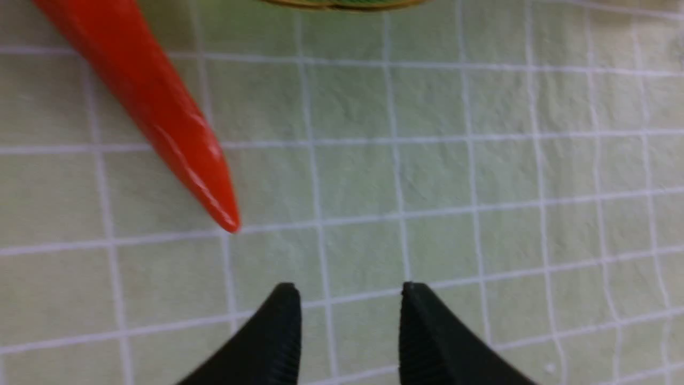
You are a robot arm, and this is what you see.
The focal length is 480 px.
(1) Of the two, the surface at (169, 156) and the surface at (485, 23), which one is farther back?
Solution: the surface at (485, 23)
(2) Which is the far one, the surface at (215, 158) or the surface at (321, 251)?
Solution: the surface at (321, 251)
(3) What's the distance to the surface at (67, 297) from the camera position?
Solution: 20.5 centimetres
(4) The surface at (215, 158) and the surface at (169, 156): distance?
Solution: 1.8 centimetres
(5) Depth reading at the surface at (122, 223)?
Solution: 21.1 centimetres
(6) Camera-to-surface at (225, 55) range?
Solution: 22.6 centimetres
